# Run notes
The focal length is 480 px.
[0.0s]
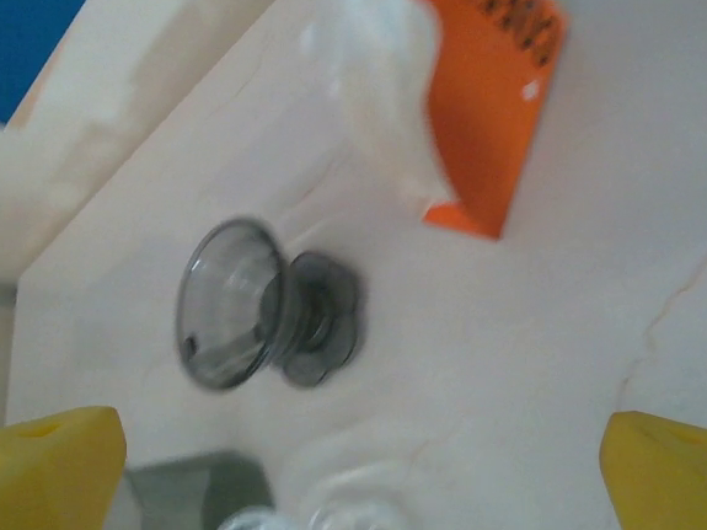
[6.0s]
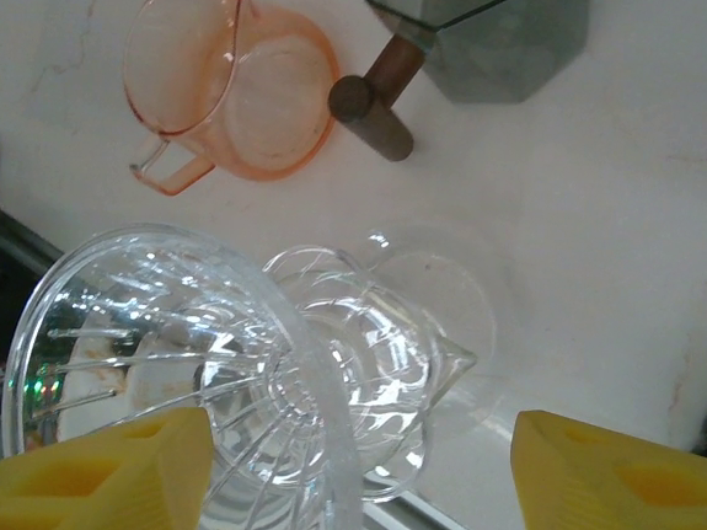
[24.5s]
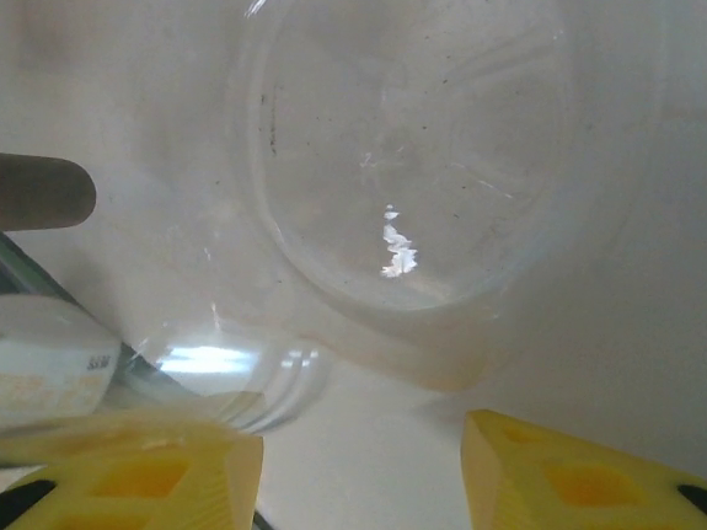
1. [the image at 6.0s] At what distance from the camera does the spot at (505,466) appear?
257 mm
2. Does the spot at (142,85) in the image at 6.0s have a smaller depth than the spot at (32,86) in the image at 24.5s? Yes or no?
no
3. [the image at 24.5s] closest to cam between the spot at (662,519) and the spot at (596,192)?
the spot at (662,519)
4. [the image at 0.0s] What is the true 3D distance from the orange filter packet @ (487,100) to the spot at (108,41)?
437 mm
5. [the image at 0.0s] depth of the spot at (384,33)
204 mm
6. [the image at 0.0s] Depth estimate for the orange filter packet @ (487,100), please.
236 mm
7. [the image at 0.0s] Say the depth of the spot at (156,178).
560 mm
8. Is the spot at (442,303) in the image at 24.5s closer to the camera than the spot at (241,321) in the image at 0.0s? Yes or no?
yes
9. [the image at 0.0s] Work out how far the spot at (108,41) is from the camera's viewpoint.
494 mm
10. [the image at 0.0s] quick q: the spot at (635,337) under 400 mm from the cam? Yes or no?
yes
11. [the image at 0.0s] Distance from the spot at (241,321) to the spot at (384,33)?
212 mm
